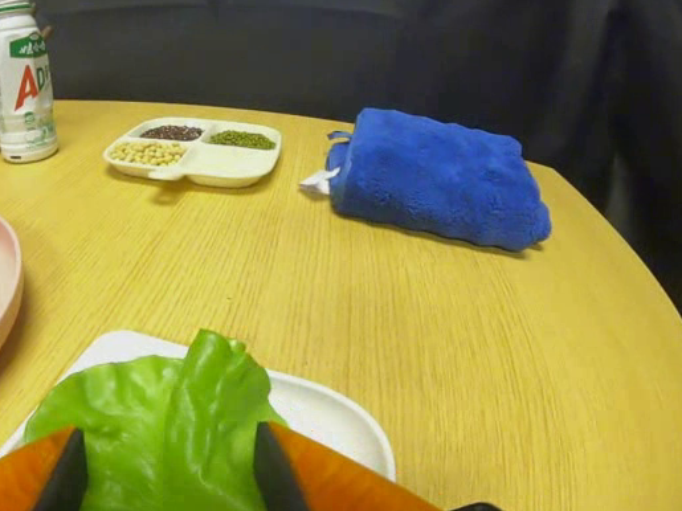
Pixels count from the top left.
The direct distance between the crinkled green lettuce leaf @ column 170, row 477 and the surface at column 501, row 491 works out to fifteen centimetres.
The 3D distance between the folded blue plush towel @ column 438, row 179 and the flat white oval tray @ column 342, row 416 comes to twenty-three centimetres.
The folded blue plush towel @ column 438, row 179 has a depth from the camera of thirty-four centimetres.
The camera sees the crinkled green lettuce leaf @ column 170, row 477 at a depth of twelve centimetres.
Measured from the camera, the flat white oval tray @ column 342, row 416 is seventeen centimetres away.
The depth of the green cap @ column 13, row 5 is twenty-seven centimetres.
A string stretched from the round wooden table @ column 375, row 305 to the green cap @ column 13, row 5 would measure forty-five centimetres.
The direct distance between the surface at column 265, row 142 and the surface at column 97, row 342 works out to thirty-three centimetres.
